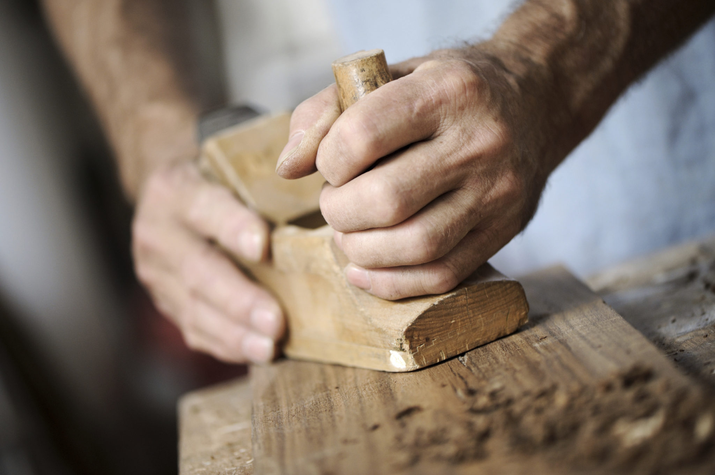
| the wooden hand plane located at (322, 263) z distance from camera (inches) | 14.4 |
